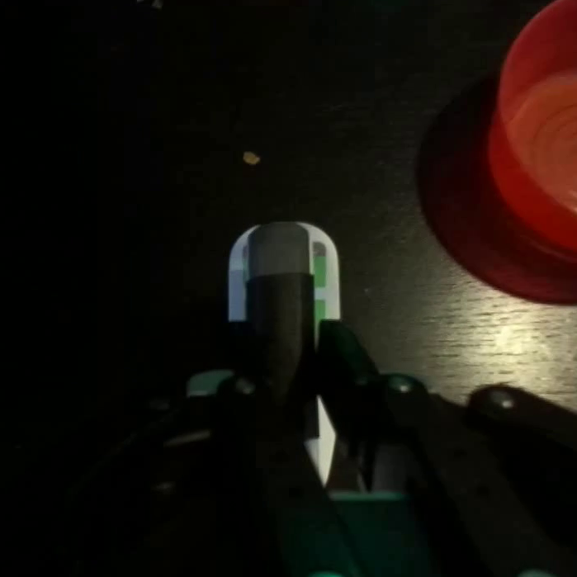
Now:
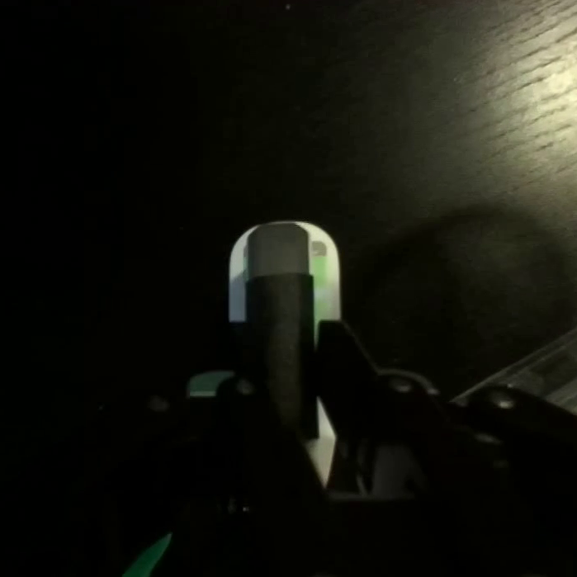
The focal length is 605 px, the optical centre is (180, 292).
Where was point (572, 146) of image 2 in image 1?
out of view
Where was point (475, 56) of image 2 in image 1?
hidden
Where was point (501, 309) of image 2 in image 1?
out of view
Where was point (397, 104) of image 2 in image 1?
hidden
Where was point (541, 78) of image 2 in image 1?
out of view
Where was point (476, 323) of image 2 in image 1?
out of view
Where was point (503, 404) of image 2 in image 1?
on the gripper
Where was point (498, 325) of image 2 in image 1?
out of view
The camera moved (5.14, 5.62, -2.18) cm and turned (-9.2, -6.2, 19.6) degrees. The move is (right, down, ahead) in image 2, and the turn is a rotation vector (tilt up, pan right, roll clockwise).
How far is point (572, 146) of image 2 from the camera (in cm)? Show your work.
In image 1: out of view, so can't triangulate
Depth ≈ 24.0 cm
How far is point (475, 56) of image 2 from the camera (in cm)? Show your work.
In image 1: hidden, so can't triangulate
Depth ≈ 25.4 cm
